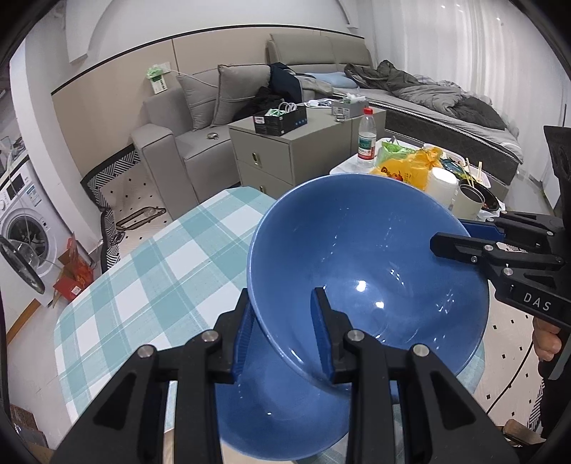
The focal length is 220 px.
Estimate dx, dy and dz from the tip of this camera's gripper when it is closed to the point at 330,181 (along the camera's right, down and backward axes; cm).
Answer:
(3.7, -7.9, -3.4)

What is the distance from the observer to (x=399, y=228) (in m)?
0.170

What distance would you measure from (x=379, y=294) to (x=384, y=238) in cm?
5.1

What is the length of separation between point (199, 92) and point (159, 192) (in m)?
0.808

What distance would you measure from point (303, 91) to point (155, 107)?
1.090 m

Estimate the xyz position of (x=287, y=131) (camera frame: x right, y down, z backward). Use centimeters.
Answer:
(1.5, -37.3, -71.0)

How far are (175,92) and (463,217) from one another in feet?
6.014

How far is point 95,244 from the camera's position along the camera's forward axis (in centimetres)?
102.8

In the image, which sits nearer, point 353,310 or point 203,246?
point 353,310

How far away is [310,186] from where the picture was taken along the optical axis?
16.1 cm

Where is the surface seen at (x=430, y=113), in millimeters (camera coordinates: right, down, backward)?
(1010, -852, -1072)

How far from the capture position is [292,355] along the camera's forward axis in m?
0.100

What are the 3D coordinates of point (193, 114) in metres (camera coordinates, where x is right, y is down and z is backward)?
(-0.658, -0.898, -1.320)

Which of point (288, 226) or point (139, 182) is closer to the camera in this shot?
point (288, 226)

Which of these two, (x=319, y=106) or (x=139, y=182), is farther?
(x=139, y=182)

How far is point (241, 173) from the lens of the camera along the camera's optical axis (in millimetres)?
1076

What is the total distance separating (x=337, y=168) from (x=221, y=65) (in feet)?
3.245

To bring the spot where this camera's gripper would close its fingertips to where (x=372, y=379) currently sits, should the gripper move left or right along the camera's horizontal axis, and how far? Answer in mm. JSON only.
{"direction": "right", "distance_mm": 29}

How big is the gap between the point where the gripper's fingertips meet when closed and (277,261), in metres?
0.023

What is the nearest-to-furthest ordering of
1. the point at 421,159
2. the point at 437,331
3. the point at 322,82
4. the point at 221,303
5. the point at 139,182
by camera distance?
the point at 437,331, the point at 221,303, the point at 421,159, the point at 322,82, the point at 139,182

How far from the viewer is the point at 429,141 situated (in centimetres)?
115.2

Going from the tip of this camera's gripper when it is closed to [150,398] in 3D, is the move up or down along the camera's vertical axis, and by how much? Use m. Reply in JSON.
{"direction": "down", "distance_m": 0.018}

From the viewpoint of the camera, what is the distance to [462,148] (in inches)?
38.39

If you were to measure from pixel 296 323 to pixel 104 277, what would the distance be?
0.513 m

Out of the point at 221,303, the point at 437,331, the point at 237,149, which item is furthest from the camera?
the point at 237,149

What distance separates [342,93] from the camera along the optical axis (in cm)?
147.2

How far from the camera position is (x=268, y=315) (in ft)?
0.363
